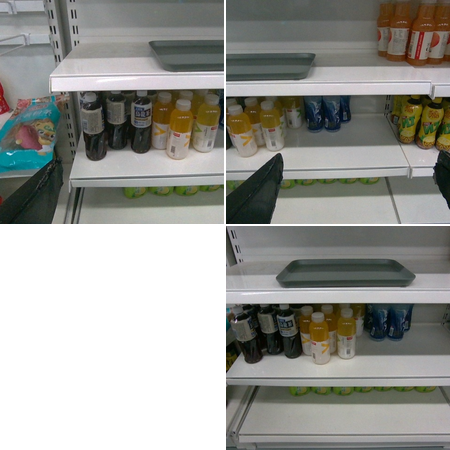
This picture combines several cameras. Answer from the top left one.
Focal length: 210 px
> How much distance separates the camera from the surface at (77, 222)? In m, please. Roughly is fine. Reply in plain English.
The image puts the surface at (77, 222) at a depth of 0.78 m.
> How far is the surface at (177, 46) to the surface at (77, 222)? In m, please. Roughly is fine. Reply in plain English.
The segment joining the surface at (177, 46) and the surface at (77, 222) has a length of 0.70 m.
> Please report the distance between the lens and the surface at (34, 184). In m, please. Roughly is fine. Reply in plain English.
The image puts the surface at (34, 184) at a depth of 0.08 m.
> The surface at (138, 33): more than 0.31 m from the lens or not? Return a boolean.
True
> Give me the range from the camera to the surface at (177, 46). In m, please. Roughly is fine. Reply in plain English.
The camera is separated from the surface at (177, 46) by 0.66 m.
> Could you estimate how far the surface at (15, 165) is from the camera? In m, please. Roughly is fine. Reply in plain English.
Measured from the camera, the surface at (15, 165) is 0.56 m away.
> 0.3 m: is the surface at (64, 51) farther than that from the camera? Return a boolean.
True
